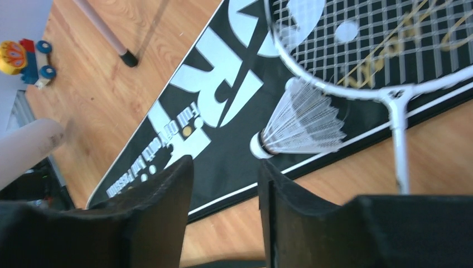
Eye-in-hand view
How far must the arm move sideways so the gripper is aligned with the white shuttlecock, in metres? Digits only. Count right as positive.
0.057

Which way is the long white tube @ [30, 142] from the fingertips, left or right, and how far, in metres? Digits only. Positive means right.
-0.343

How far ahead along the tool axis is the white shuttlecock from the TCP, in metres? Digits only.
0.035

